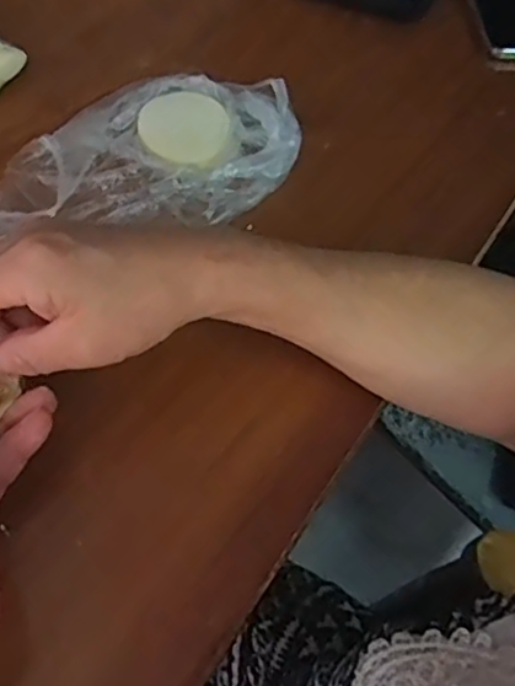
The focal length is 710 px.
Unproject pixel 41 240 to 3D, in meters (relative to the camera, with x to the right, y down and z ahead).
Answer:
(-0.091, -0.043, 0.291)

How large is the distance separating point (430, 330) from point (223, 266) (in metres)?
0.11

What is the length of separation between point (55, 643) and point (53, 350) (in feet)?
0.50

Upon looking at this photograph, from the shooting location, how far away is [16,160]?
42.9 cm

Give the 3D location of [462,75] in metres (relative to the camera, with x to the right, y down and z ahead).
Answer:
(0.160, -0.208, 0.535)

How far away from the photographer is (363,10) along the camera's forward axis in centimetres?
55.1

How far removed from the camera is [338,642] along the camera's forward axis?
588mm

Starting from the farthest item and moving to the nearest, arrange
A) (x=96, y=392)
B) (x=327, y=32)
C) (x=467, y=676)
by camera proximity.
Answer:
(x=327, y=32) > (x=96, y=392) > (x=467, y=676)

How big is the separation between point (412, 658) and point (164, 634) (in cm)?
13.5

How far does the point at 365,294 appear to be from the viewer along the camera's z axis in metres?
0.35

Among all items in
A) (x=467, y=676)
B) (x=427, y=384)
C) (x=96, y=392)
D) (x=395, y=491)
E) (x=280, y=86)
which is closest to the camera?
(x=467, y=676)

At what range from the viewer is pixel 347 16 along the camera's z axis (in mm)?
546

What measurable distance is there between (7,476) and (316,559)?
35.48 inches

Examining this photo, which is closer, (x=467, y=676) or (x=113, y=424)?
(x=467, y=676)

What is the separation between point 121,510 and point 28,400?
0.10 meters

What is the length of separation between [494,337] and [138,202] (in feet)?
0.71

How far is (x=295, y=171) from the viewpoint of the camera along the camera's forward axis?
1.596 feet

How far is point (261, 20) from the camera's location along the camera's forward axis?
564mm

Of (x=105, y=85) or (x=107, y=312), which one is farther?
(x=105, y=85)

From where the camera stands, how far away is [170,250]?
1.055 feet

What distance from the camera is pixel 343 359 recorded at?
0.36 meters

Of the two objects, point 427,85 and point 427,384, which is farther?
point 427,85

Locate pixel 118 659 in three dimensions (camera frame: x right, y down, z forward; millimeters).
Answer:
(-69, 153, 371)
